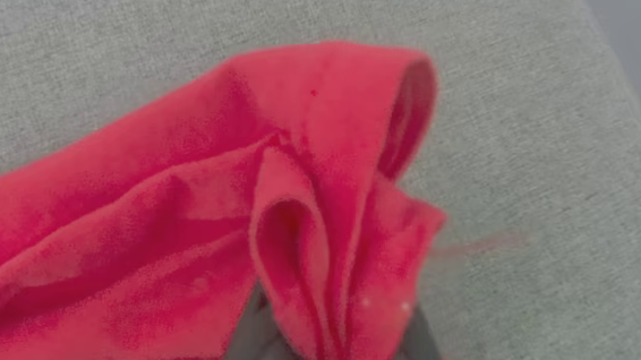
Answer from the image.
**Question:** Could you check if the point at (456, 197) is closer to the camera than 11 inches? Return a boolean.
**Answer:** True

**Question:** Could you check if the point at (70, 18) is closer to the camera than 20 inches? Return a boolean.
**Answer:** True

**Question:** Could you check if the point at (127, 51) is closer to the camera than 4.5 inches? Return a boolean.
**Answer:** False

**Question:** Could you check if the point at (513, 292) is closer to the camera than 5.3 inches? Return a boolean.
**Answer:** False

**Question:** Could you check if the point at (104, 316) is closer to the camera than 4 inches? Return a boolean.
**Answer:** False

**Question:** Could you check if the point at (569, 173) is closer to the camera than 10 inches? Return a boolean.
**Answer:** True

